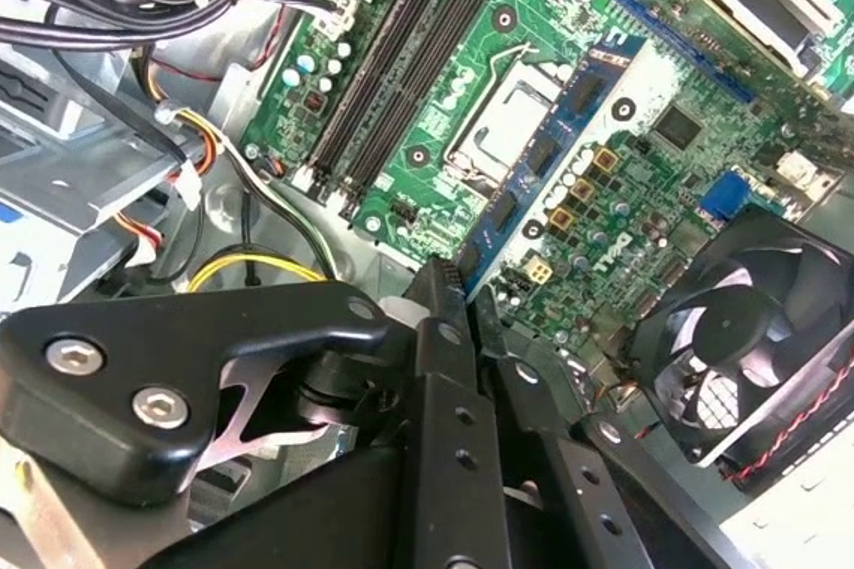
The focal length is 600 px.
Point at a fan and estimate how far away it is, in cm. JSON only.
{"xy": [761, 298], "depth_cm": 23.7}
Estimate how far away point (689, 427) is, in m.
0.24
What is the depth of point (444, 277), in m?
0.16
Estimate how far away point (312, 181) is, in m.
0.30
